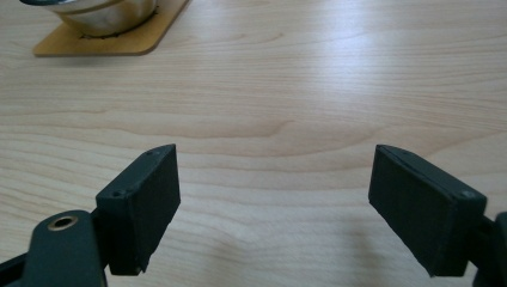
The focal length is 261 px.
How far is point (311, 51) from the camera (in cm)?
19.7
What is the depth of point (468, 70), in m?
0.16
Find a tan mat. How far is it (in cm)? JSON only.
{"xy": [124, 41], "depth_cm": 24.3}
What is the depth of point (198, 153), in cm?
15.4
